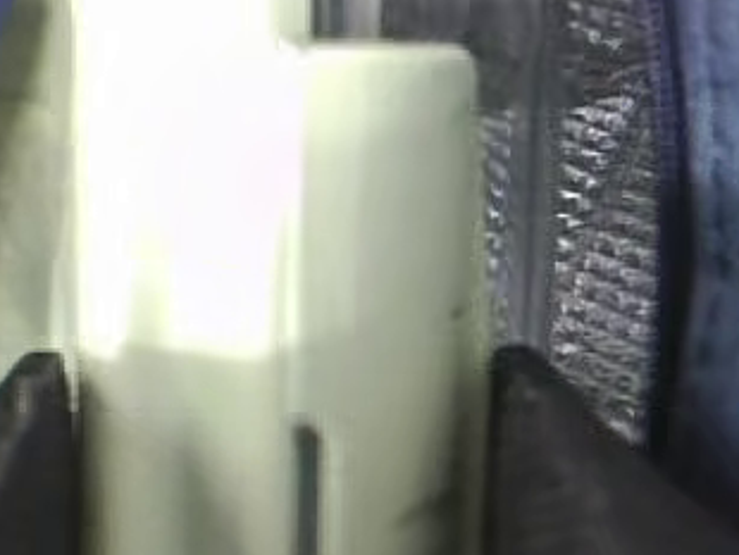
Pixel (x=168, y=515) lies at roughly 10 cm from the camera.
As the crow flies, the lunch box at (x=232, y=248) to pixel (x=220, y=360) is 1 cm.
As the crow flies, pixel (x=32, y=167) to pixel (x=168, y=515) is 4 cm.
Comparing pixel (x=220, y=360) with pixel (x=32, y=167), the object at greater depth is pixel (x=32, y=167).
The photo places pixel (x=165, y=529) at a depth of 10 cm.
